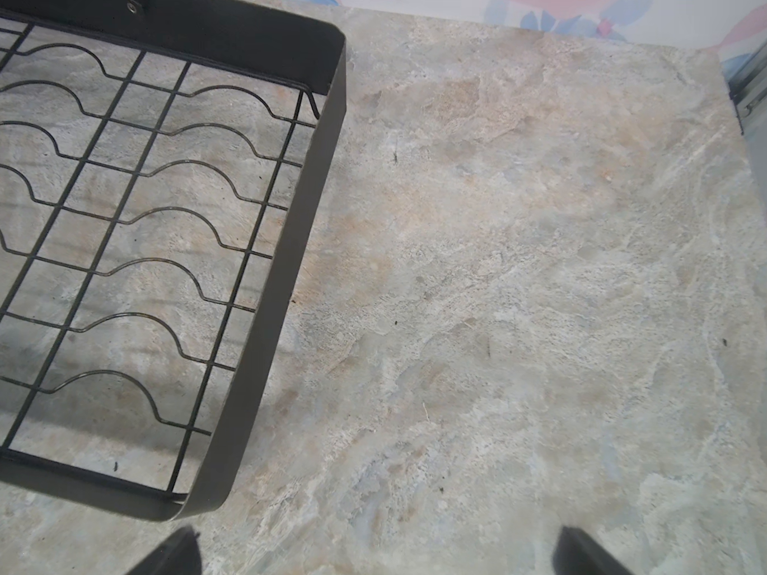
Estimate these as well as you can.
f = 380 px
How much more must the gripper move forward for its fingers to be level with the black dish rack at 226,41 in inches? Tell me briefly.

Still 10.5 inches.

In the left-right direction, how far is the black dish rack at 226,41 from the fingers in inches? Answer in a sentence.

My estimate is 4.1 inches left.

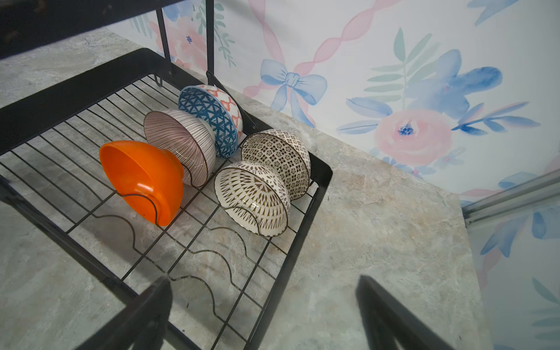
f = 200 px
How much more must the gripper move forward for its fingers to be level with the petal-patterned bowl at 251,192 in inches? Tell me briefly.

Still 8.1 inches.

In the left-right direction, how far is the dish rack at 228,269 from the fingers in inches? Answer in a sentence.

My estimate is 2.0 inches left.

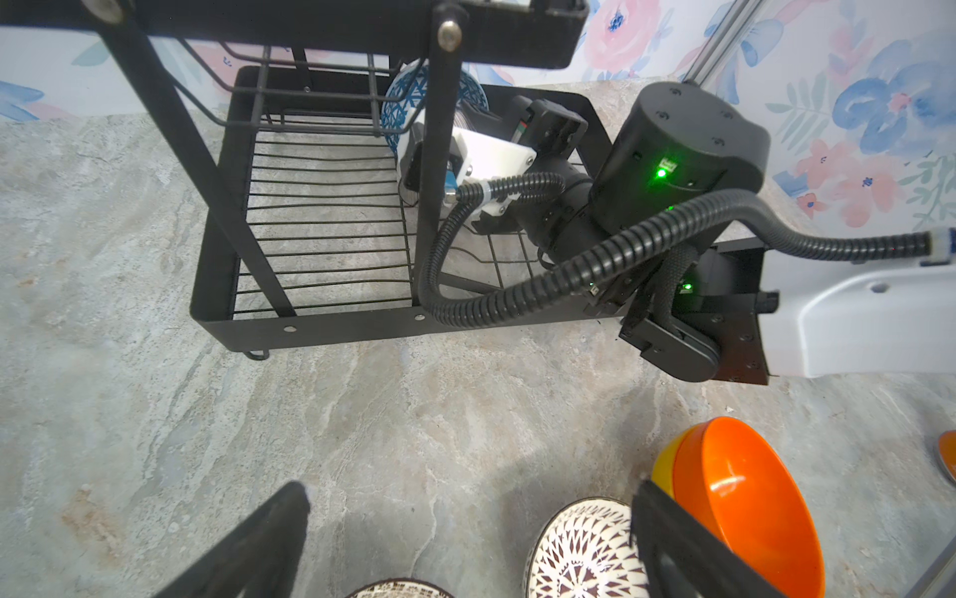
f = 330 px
How much more must the gripper move forward for its fingers to be level with the orange bowl at 735,487 in inches? Tell me briefly.

Still 4.7 inches.

In the left-right direction, how far is the orange bowl at 735,487 from the fingers in inches? Answer in a sentence.

My estimate is 8.7 inches right.

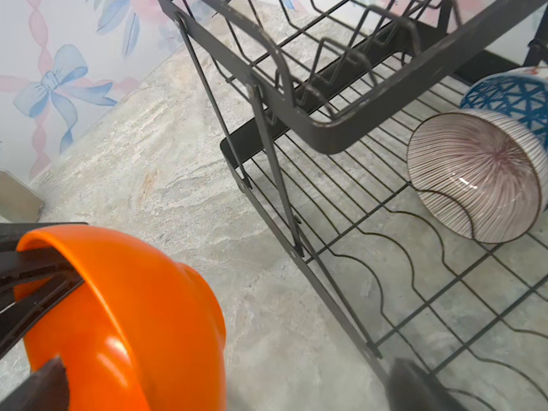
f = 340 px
How much more must the gripper move forward for its fingers to be level with the pink-striped bowl at 477,158 in inches? Tell me briefly.

Still 9.2 inches.

In the left-right direction, how far is the pink-striped bowl at 477,158 from the fingers in inches? Answer in a sentence.

My estimate is 9.4 inches right.

